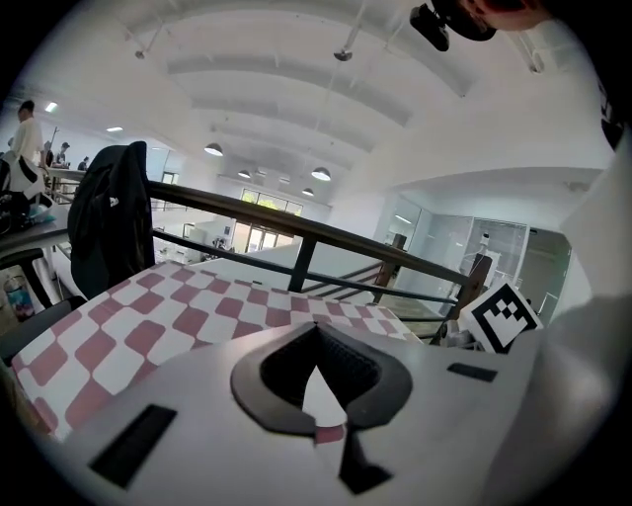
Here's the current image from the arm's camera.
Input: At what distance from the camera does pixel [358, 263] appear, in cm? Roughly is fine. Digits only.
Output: 219
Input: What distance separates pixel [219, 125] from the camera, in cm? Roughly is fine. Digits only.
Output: 339
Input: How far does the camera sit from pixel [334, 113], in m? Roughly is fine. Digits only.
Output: 2.58
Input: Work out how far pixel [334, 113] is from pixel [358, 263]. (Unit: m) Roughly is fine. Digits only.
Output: 3.26
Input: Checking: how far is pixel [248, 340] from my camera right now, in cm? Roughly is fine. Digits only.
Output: 7
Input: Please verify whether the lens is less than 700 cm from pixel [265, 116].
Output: Yep
